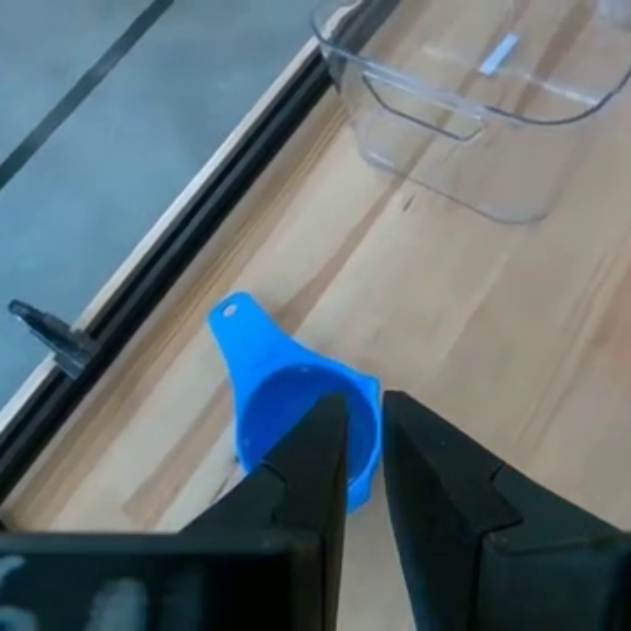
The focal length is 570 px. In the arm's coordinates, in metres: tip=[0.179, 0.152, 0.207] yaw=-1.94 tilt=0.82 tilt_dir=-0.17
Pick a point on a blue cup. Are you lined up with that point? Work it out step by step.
Blue cup: pixel (281, 374)
Spot straight below the gripper: (425, 533)
Error right in the picture ≈ -0.068 m
Error up in the picture ≈ 0.078 m
Picture right, in the arm's axes = (cos(yaw), sin(yaw)) = (cos(-1.94), sin(-1.94)) = (-0.361, -0.933)
Picture up, in the arm's axes = (-sin(yaw), cos(yaw)) = (0.933, -0.361)
Move = error right × picture right + error up × picture up = -0.068 × (-0.361, -0.933) + 0.078 × (0.933, -0.361) = (0.097, 0.035) m
Goal = tip + move = (0.179, 0.152) + (0.097, 0.035) = (0.276, 0.187) m
Length of the move = √(0.097² + 0.035²) = 0.103 m
Lined up (within 0.02 m)? 0.103 ≥ 0.02, so no
